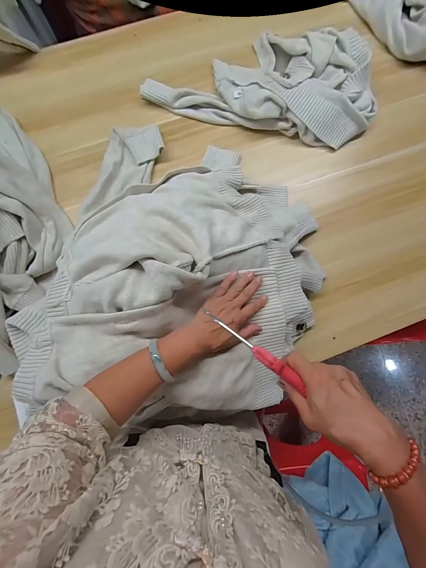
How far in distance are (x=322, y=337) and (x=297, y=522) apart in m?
0.350

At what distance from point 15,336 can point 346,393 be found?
1.827 feet

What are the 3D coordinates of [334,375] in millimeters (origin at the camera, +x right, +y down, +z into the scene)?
(144, 109, 294)

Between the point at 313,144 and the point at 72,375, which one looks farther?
the point at 313,144

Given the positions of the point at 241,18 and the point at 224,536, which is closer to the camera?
the point at 224,536

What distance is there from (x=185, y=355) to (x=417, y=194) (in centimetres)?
72.6

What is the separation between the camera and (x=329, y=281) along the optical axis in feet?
2.015

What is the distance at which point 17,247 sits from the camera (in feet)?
1.748

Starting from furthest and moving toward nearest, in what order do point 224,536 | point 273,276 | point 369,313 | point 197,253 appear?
point 369,313
point 273,276
point 197,253
point 224,536

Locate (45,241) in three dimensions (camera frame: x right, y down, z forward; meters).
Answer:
(-0.372, -0.094, 0.552)

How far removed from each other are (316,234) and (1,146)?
2.627 feet

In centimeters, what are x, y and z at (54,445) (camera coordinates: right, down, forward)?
(-16.3, 16.6, 25.7)

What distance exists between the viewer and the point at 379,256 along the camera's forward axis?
61.3 cm

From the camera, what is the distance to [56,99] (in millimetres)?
624

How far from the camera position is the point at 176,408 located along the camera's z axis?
0.480 meters

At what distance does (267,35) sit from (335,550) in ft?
4.456

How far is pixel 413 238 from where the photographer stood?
24.50 inches

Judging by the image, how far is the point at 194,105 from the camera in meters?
0.630

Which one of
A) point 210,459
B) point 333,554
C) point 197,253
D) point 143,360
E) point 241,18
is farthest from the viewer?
point 241,18

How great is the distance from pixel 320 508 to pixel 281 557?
627mm

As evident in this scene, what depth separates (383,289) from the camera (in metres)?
0.594

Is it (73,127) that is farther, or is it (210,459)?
(73,127)

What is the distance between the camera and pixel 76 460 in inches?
10.59
